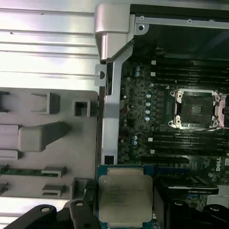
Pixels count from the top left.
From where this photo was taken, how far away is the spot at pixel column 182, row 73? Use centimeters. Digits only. 34.9
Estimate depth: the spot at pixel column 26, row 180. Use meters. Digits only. 0.359
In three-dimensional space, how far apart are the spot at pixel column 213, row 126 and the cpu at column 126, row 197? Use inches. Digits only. 10.7
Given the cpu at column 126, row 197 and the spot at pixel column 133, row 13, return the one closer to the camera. cpu at column 126, row 197
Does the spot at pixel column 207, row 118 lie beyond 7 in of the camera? yes
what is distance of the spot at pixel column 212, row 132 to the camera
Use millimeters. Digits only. 353
